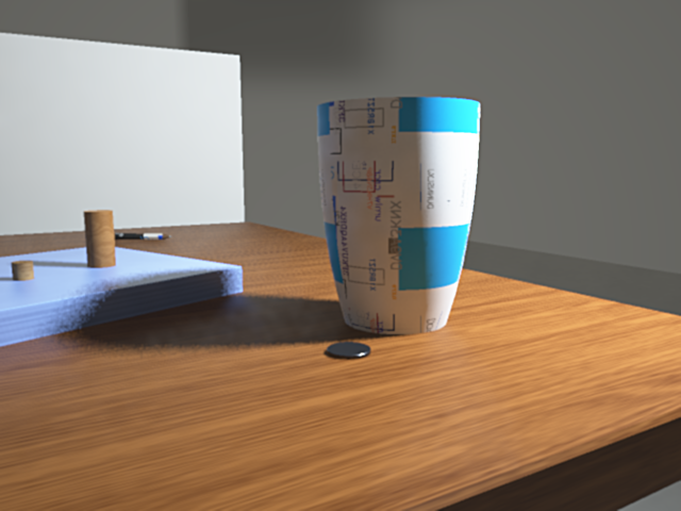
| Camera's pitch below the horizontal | 9 deg |
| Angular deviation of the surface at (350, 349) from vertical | 90 deg |
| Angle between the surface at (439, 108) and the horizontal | 90 deg |
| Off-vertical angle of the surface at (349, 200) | 4 deg |
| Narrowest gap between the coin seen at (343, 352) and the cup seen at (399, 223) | 24 millimeters |
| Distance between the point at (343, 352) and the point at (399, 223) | 69 millimeters |
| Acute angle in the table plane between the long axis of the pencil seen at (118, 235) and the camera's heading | 86 deg |
